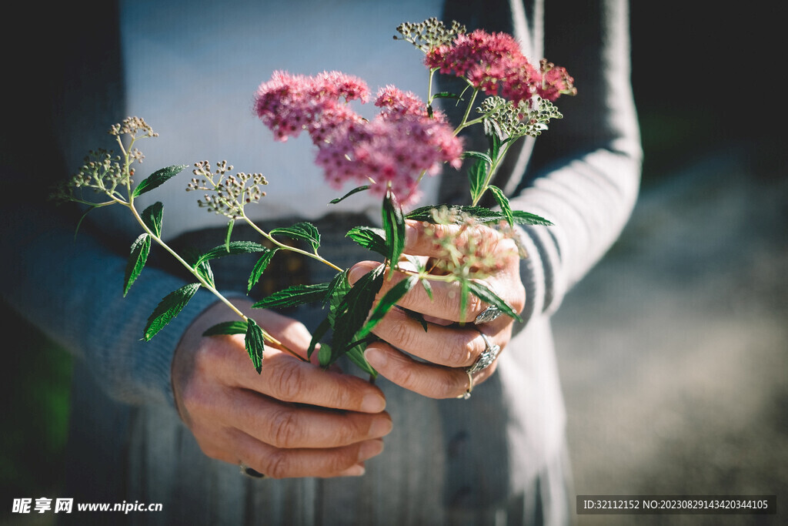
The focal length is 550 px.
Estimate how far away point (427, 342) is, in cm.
31.7
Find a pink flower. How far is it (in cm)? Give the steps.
Location: (360, 136)
Edge pixels: (258, 92), (458, 166)
Apparent size = sqrt((458 - 258)**2 + (166 - 92)**2) = 213 px
Real size ~ 9.5 cm
Distance from the camera = focal length * real size / apparent size = 550 * 9.5 / 213 = 24.5 cm
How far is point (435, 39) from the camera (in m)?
0.290
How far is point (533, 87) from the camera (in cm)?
29.1
